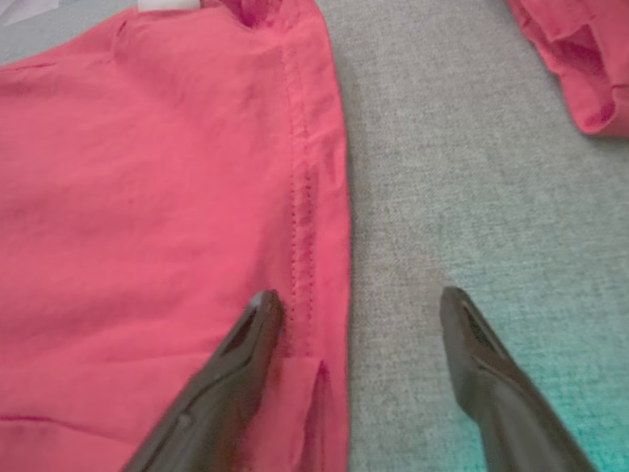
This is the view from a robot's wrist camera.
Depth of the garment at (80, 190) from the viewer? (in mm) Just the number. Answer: 144
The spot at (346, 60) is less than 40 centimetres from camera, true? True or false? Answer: true
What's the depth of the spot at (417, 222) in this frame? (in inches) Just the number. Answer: 4.4
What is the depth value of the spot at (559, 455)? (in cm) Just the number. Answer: 5.5
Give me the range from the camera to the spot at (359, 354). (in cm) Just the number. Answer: 9.5
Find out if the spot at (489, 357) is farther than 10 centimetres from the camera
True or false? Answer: false
